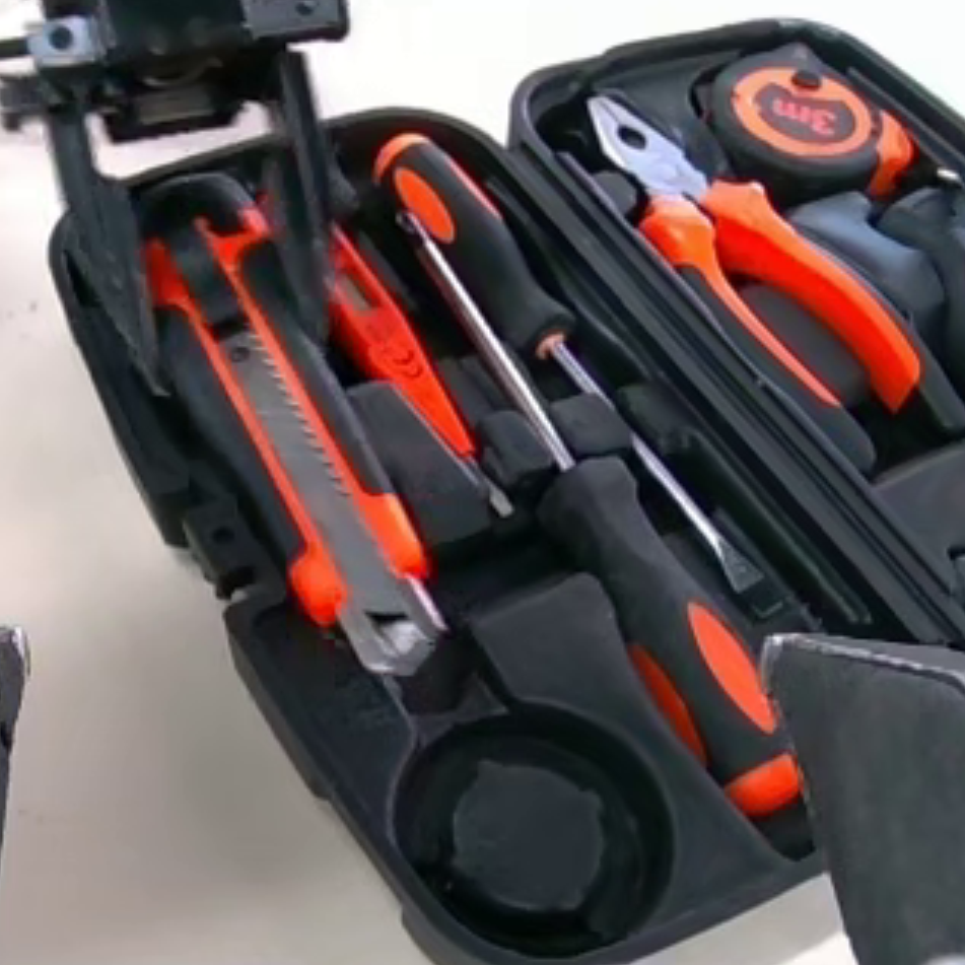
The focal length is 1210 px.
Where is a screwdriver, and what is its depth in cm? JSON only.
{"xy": [689, 656], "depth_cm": 26.7}
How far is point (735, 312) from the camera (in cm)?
32.6
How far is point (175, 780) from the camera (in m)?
0.260
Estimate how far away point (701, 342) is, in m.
0.317
